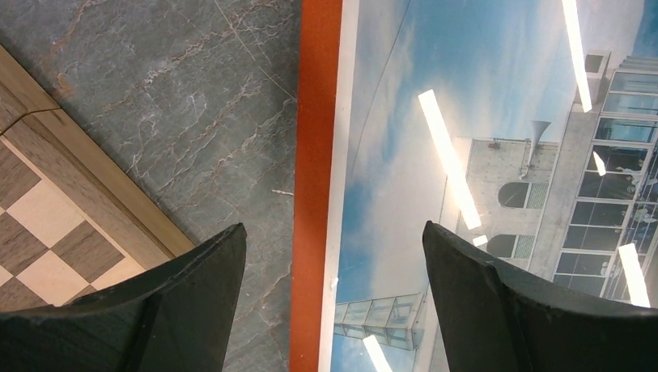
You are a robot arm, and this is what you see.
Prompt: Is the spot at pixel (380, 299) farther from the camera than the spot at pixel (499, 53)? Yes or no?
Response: yes

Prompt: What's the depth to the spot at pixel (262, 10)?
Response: 0.192 metres

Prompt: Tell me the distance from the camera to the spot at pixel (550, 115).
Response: 0.199 metres

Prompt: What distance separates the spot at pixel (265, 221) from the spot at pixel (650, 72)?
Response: 0.243 metres

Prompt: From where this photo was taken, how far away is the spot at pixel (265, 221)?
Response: 0.229 metres

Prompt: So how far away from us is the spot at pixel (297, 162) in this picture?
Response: 0.207 metres

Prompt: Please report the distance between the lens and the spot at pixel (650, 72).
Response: 0.191 metres

